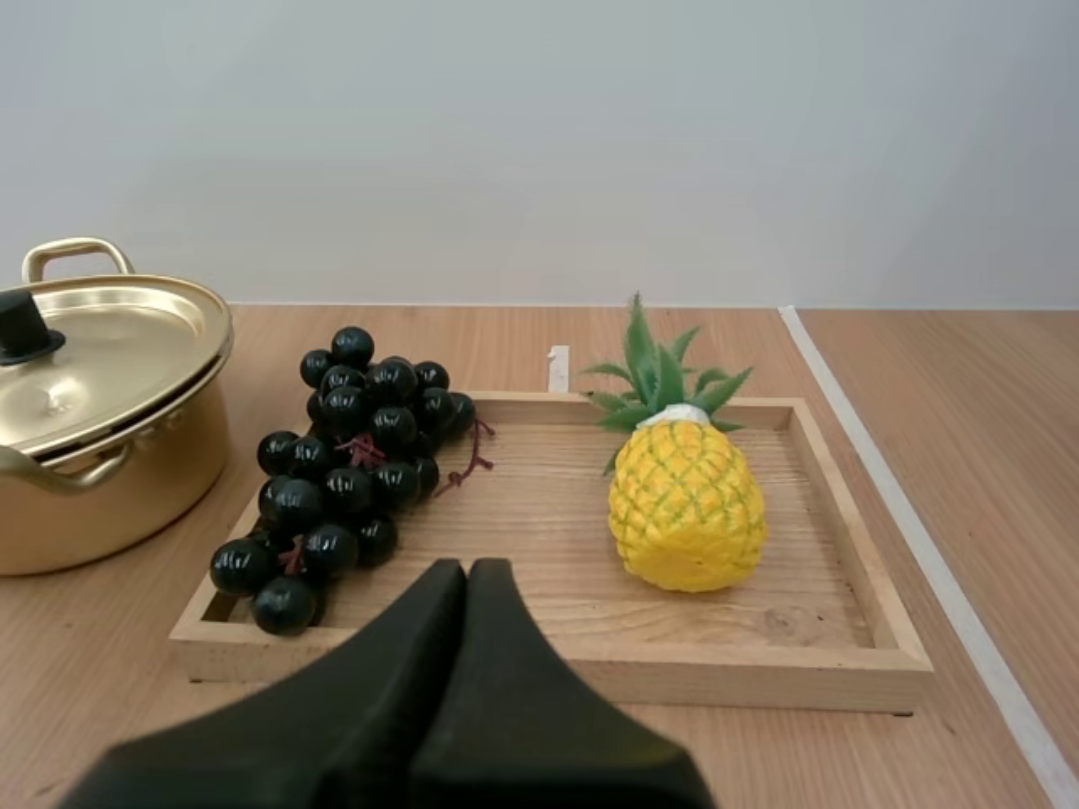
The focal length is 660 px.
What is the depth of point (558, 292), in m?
0.476
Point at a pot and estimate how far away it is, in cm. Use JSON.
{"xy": [113, 428], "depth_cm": 24.7}
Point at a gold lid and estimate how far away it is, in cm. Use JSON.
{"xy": [144, 336], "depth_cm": 30.8}
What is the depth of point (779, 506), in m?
0.297
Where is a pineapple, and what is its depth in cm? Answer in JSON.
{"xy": [687, 504], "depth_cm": 22.5}
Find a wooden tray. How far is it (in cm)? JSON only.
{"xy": [815, 632], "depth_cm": 24.2}
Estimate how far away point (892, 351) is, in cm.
42.3
